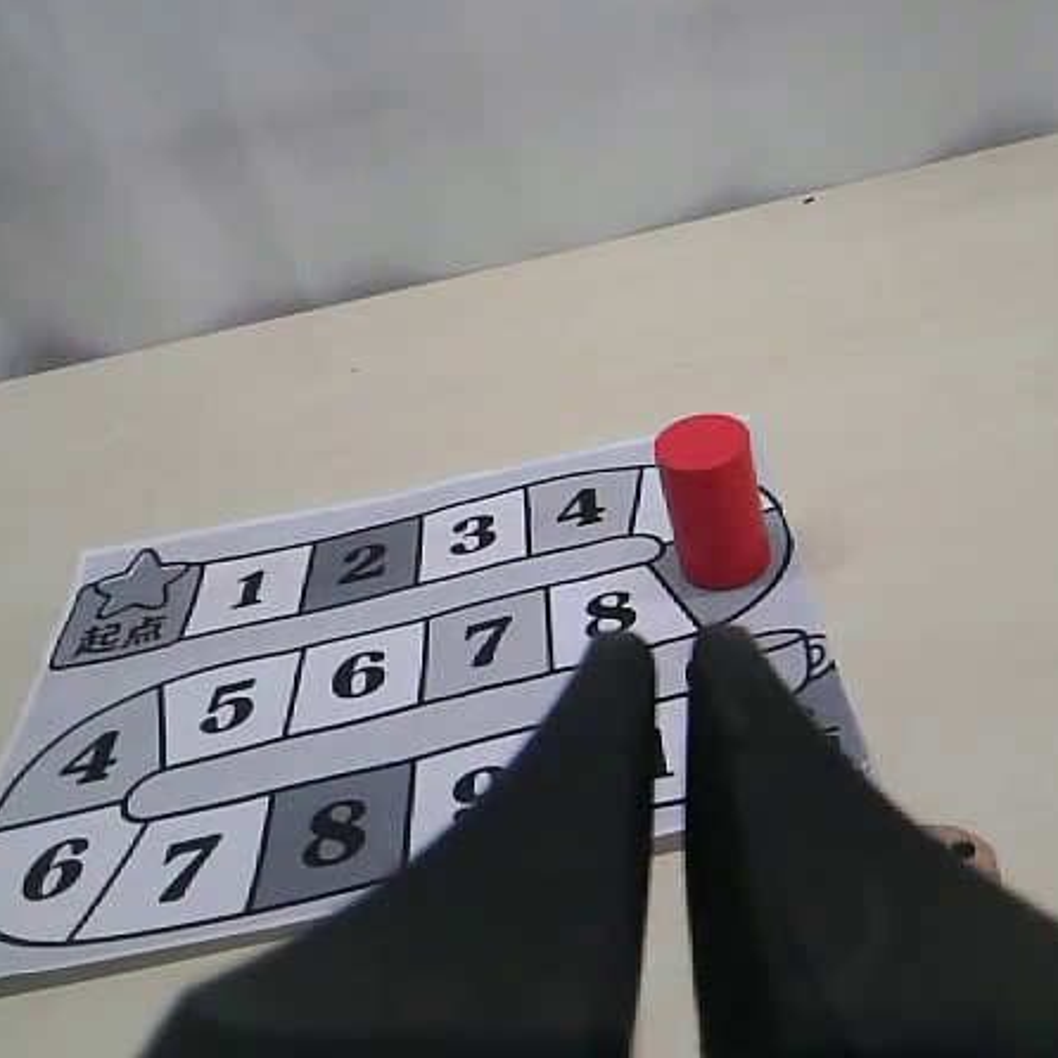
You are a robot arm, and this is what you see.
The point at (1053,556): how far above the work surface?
~0 mm
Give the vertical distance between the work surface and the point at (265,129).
~107 mm
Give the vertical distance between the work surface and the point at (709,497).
~42 mm
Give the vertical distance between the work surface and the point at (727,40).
~97 mm
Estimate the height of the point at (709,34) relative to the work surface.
~103 mm
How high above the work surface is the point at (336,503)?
~0 mm
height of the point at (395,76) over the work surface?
~119 mm
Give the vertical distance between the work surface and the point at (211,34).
~161 mm
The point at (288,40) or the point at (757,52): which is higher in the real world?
the point at (288,40)
